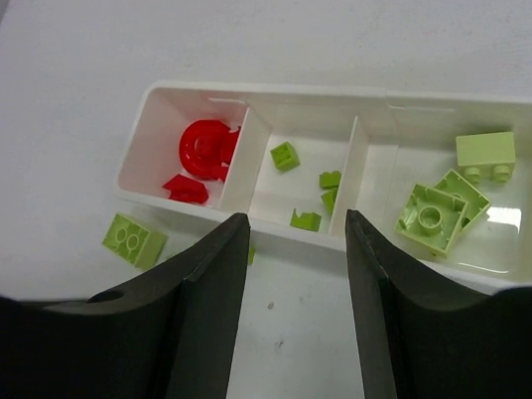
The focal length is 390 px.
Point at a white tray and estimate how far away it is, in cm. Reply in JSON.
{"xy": [389, 139], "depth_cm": 28.2}
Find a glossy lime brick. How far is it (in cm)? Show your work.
Pixel: (433, 213)
Edges: (419, 242), (444, 193)
Apparent size = sqrt((444 - 419)^2 + (242 - 193)^2) = 55 px
Real size: about 3.1 cm
Distance from the camera = focal length * real size / apparent size = 390 * 3.1 / 55 = 22.0 cm
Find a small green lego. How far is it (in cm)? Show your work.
Pixel: (131, 238)
Edges: (125, 259), (142, 224)
Apparent size = sqrt((142 - 125)^2 + (259 - 224)^2) = 39 px
Real size: about 3.2 cm
Distance from the camera = focal length * real size / apparent size = 390 * 3.2 / 39 = 32.0 cm
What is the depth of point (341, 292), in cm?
27.0
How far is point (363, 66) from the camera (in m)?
0.317
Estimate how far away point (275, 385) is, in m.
0.268
